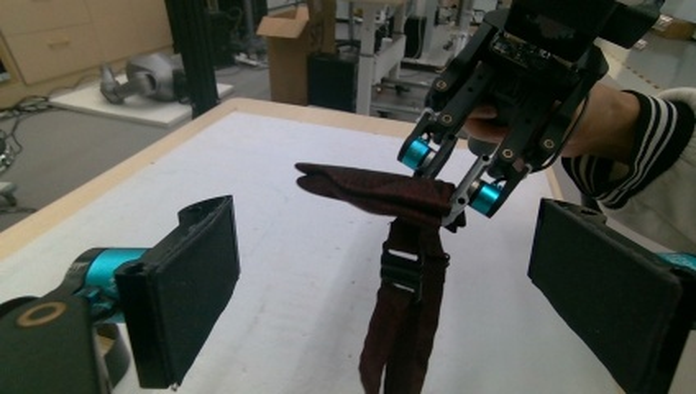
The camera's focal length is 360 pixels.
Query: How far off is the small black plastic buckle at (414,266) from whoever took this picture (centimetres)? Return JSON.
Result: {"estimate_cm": 13.7}
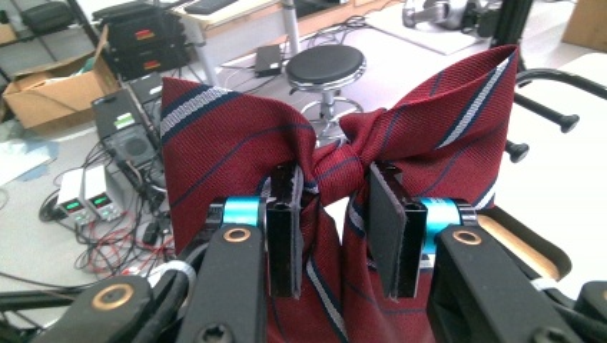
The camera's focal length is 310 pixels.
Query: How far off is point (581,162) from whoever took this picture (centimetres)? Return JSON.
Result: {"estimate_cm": 39.4}
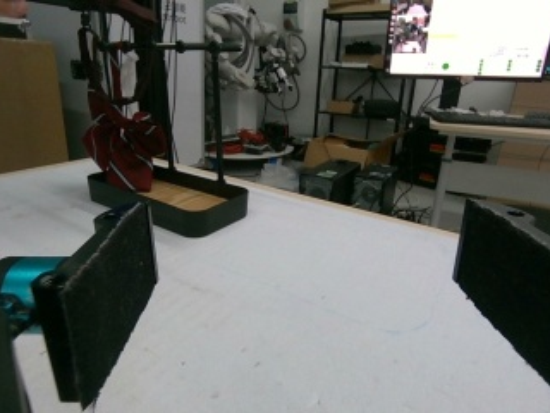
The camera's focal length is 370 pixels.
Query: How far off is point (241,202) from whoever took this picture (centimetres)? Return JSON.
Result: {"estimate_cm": 42.5}
